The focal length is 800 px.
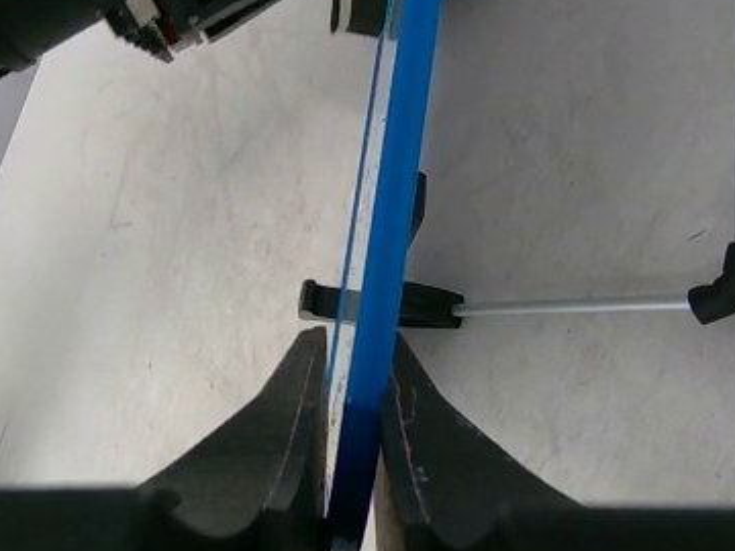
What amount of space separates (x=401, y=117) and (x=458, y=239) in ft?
0.644

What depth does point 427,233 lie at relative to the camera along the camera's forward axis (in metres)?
0.320

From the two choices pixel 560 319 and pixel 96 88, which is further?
pixel 96 88

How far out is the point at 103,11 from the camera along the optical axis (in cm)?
23.3

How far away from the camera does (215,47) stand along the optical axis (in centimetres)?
47.6

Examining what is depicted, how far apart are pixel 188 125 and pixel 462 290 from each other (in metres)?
0.247

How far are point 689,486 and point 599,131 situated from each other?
11.9cm

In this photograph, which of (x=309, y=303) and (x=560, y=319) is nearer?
(x=560, y=319)

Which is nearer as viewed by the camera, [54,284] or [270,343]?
[270,343]

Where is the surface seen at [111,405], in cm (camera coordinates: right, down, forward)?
(-15.1, 7.6, 46.9)

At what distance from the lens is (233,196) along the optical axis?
0.426 meters

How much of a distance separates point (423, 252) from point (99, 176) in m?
0.318

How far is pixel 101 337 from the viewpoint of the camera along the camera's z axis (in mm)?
496

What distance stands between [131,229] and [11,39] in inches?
10.11

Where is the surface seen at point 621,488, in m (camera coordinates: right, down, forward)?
(0.077, 0.064, 0.242)

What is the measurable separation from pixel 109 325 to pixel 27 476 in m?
0.128

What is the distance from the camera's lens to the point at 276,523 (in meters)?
0.068

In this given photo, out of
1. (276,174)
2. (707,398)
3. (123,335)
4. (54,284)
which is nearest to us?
(707,398)

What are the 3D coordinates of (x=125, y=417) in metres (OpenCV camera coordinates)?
(-0.138, 0.081, 0.454)

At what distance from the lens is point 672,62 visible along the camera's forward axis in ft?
0.854

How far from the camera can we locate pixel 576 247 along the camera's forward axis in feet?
0.888

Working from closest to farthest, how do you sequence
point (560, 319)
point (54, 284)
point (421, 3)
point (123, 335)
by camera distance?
1. point (421, 3)
2. point (560, 319)
3. point (123, 335)
4. point (54, 284)

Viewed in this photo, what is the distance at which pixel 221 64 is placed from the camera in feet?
1.529
